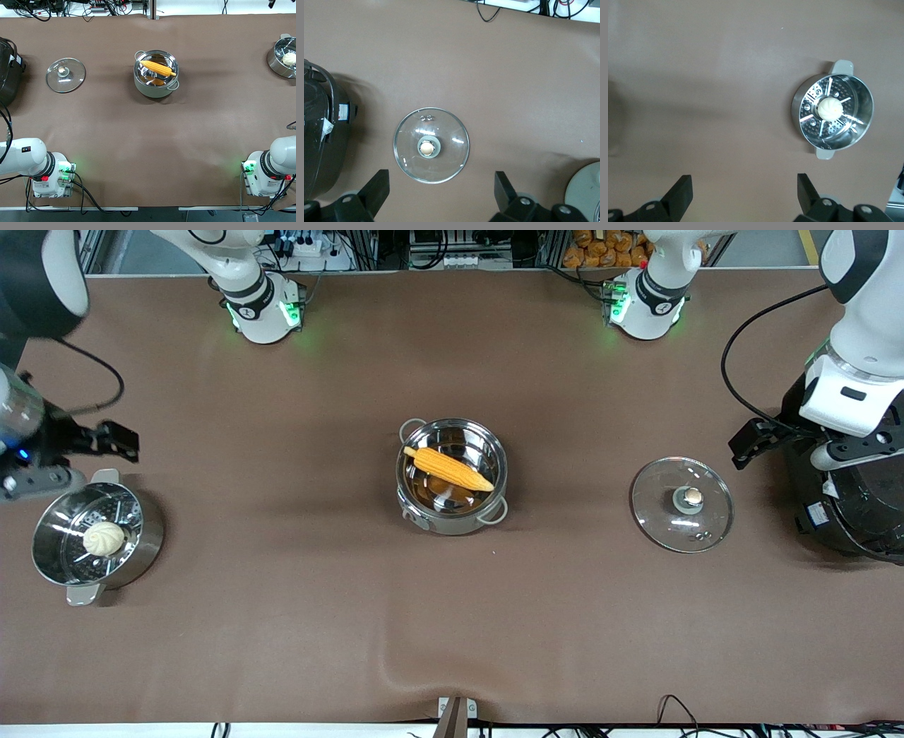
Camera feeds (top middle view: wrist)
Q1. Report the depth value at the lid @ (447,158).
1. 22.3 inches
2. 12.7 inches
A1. 1. 22.3 inches

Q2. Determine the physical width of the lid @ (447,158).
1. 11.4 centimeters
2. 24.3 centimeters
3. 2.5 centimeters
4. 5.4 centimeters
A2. 2. 24.3 centimeters

